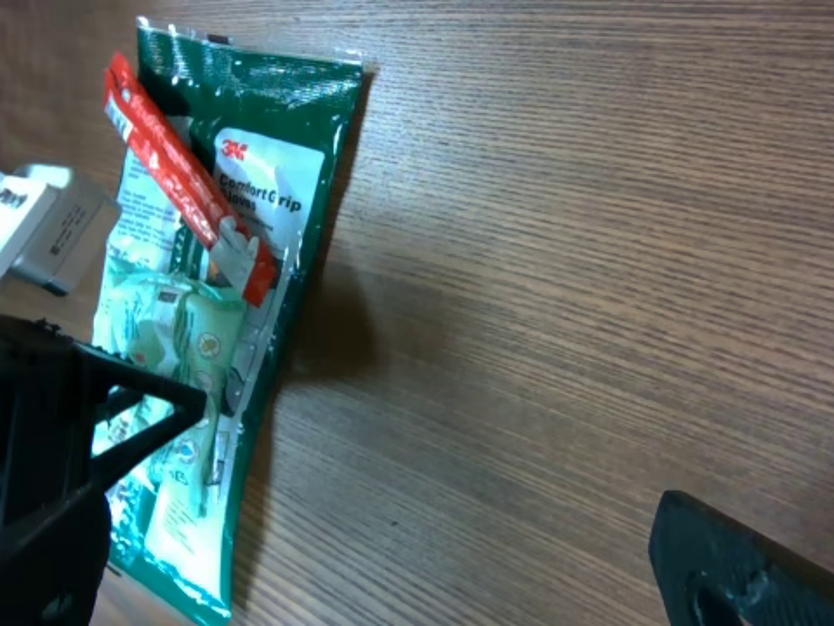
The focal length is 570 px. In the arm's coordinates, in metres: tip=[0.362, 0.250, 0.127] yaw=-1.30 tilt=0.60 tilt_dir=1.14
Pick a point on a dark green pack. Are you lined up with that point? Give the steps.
Dark green pack: pixel (292, 148)
Spot straight below the gripper: (547, 387)
Offset right in the picture ≈ -0.111 m
Offset up in the picture ≈ 0.099 m
Picture right, in the arm's axes = (cos(yaw), sin(yaw)) = (cos(-1.30), sin(-1.30)) = (0.267, -0.964)
Picture up, in the arm's axes = (-sin(yaw), cos(yaw)) = (0.964, 0.267)
Move = offset right * picture right + offset up * picture up = -0.111 * (0.267, -0.964) + 0.099 * (0.964, 0.267) = (0.066, 0.133) m
New position = tip + move = (0.362, 0.250) + (0.066, 0.133) = (0.428, 0.383) m
Length of the move = sqrt(0.066^2 + 0.133^2) = 0.148 m
Lined up (within 0.02 m)? 0.148 >= 0.02, so no
